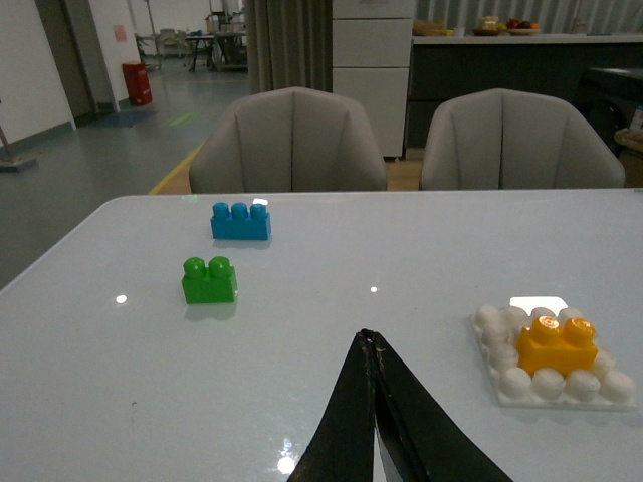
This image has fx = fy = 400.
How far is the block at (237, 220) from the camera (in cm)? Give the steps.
True span ≈ 9.6 cm
Edge pixels: (211, 220), (269, 222)
Span in the image = sqrt((269 - 211)^2 + (222 - 220)^2) = 58 px
Distance = focal length * true span / span in the image = 400 * 9.6 / 58 = 66.2 cm
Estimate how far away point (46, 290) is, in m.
0.568
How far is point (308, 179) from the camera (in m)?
0.958
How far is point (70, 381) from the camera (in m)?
0.424
